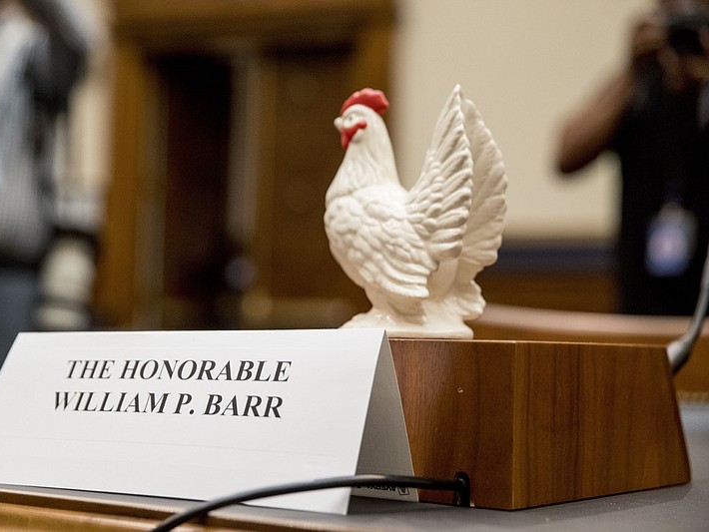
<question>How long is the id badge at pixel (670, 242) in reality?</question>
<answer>~120 millimeters.</answer>
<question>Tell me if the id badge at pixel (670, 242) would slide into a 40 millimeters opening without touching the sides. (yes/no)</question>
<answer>No.</answer>
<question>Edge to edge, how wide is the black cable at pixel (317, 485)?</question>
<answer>~6 millimeters.</answer>
